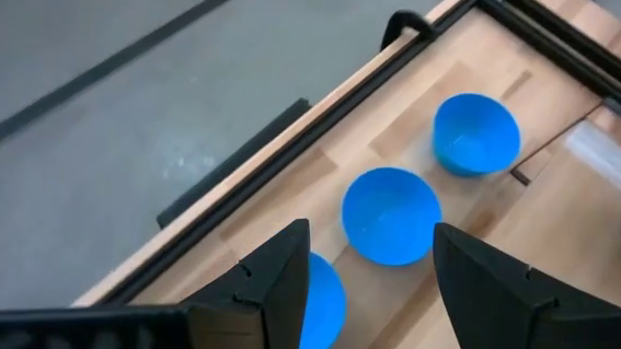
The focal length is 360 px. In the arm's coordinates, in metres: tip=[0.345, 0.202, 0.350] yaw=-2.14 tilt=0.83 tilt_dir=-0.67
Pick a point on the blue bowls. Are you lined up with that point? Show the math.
Blue bowls: at (390, 216)
Where the gripper would land if lowered vertically: (322, 324)
Gap right in the picture ≈ 0.085 m
Gap up in the picture ≈ 0.134 m
Picture right, in the arm's axes = (cos(yaw), sin(yaw)) = (cos(-2.14), sin(-2.14)) = (-0.539, -0.842)
Picture up, in the arm's axes = (-sin(yaw), cos(yaw)) = (0.842, -0.539)
Move = gap right · picture right + gap up · picture up = 0.085 · (-0.539, -0.842) + 0.134 · (0.842, -0.539) = (0.067, -0.144) m
Target = tip + move = (0.345, 0.202) + (0.067, -0.144) = (0.412, 0.058) m
Length of the move = √(0.067² + (-0.144)²) = 0.159 m
Lined up (within 0.02 m)? 0.159 ≥ 0.02, so no
